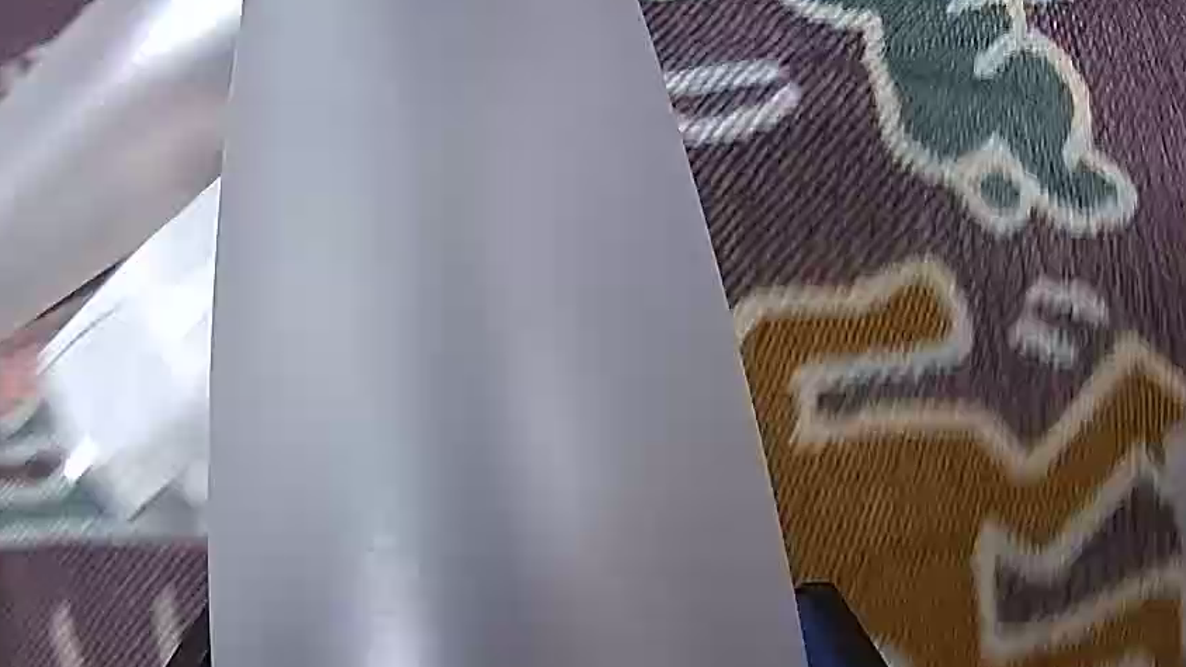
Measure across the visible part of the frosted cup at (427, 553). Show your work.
Actual size ≈ 6.8 cm
Opposite edges: (210, 568), (780, 530)
Apparent size = √((780 - 210)² + (568 - 530)²) = 571 px
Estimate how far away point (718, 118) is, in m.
0.24
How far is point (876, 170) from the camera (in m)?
0.23
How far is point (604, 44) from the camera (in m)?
0.12
